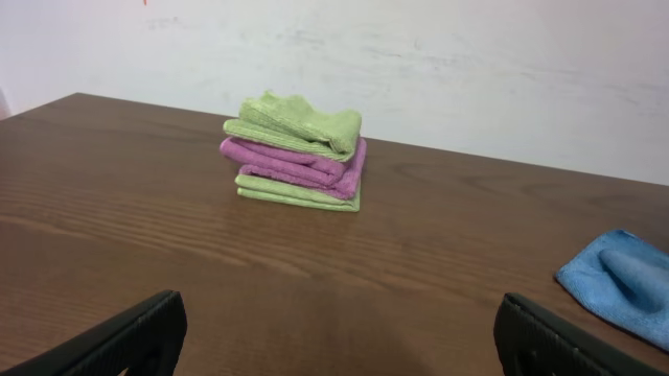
In terms of distance from the camera, does the point at (340, 306) exceed the point at (429, 143)? Answer yes or no.
No
how about the point at (63, 145), is it farther than 22 cm from the camera
Answer yes or no.
Yes
Is the point at (30, 218) further away from the camera than the point at (526, 181)? Answer yes or no.
No
Guess how far the point at (92, 85) is from the lens. Reply in plain English.
Looks like 67.7 cm.
the depth at the point at (484, 190)? Reply in plain English.
Somewhere near 51.0 cm.
